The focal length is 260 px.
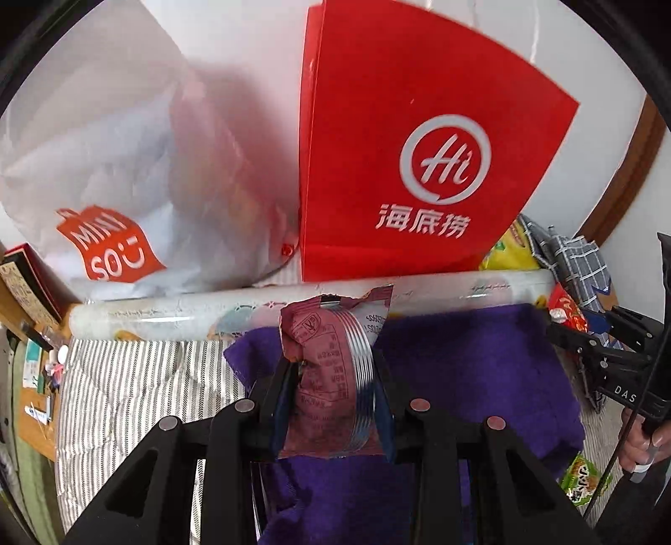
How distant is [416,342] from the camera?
0.232m

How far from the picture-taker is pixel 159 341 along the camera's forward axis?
196 millimetres

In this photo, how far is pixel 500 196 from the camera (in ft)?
0.651

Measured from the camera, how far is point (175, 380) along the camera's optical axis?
0.633ft

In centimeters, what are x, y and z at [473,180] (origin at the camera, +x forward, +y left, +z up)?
(18.6, -12.4, 9.6)

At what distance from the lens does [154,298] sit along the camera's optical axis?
0.623 ft

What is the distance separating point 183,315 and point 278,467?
14.2 centimetres

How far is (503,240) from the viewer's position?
0.991 feet

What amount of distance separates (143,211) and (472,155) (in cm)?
24.7

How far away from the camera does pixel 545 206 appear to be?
355 millimetres

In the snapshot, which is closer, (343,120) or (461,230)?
(343,120)

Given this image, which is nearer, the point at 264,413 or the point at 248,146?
the point at 264,413

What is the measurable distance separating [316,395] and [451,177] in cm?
19.4

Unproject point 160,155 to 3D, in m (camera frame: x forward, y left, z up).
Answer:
(0.110, 0.099, 0.078)

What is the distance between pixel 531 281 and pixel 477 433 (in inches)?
12.29

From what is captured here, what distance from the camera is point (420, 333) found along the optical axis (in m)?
0.230

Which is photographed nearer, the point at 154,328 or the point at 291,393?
the point at 291,393

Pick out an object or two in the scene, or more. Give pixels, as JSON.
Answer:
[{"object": "white bag", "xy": [117, 167]}]
